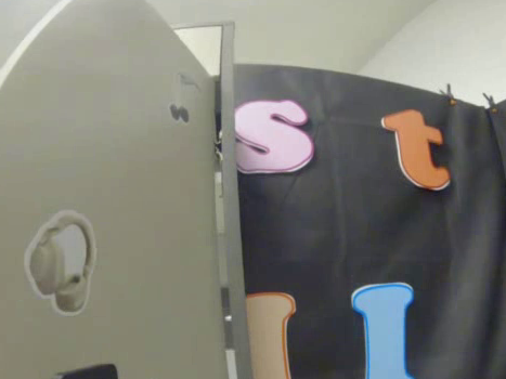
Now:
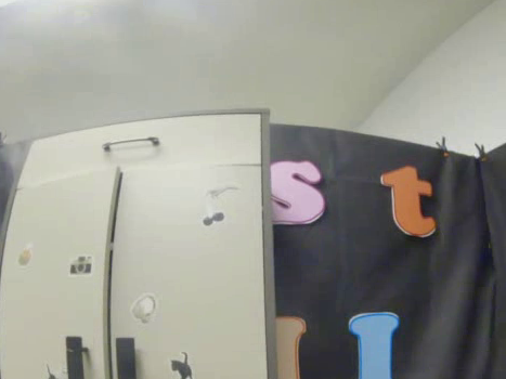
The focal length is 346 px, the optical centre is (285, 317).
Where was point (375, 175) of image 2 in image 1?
[374, 118]
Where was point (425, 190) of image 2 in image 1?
[434, 137]
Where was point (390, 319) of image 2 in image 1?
[403, 292]
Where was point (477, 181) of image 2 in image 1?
[490, 133]
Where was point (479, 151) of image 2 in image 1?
[488, 101]
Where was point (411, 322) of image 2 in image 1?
[428, 293]
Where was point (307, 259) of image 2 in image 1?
[293, 217]
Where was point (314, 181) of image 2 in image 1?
[299, 122]
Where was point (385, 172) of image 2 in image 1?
[386, 115]
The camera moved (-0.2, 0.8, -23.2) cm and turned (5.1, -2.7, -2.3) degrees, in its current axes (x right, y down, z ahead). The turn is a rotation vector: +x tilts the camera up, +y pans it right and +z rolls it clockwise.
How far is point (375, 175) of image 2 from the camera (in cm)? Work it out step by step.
Same point in image 1: (374, 118)
Lens distortion: too large to triangulate
Estimated depth ≈ 101.8 cm
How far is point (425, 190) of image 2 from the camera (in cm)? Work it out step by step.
Same point in image 1: (434, 137)
Lens distortion: too large to triangulate
Estimated depth ≈ 104.8 cm
